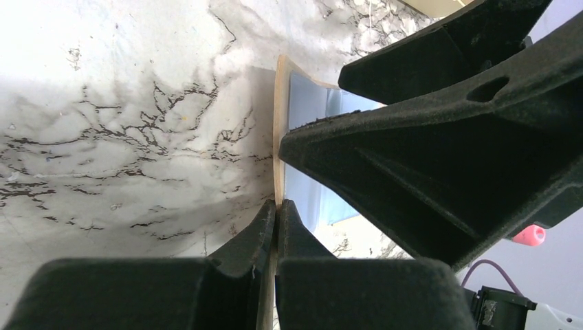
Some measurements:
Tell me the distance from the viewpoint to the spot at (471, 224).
9.1 cm from the camera.
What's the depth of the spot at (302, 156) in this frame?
I'd estimate 12.1 cm.
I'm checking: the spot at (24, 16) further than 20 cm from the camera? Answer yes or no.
no
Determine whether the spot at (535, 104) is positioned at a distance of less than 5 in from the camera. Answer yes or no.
yes
